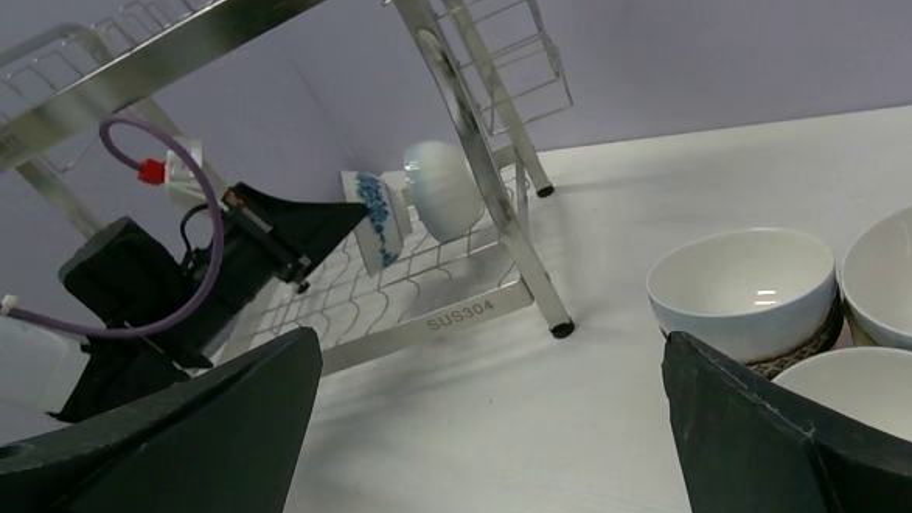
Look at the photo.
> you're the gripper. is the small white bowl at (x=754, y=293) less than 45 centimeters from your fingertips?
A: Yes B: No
A: Yes
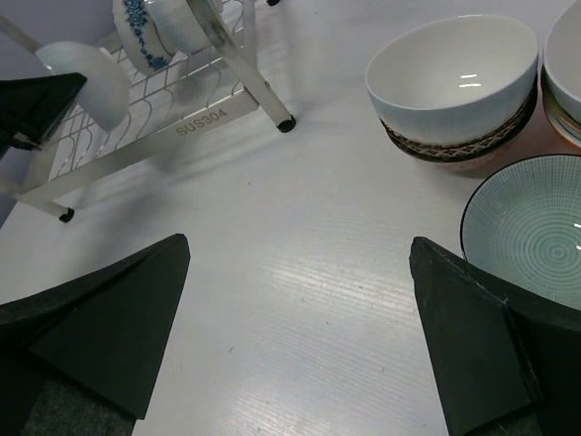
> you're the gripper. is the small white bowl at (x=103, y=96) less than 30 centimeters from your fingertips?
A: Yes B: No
B: No
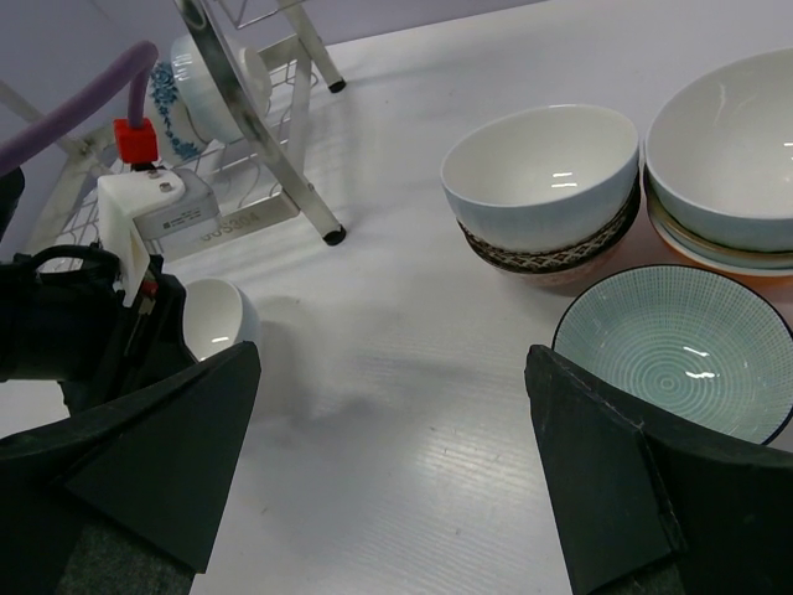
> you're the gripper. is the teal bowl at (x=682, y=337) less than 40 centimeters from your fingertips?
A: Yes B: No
A: Yes
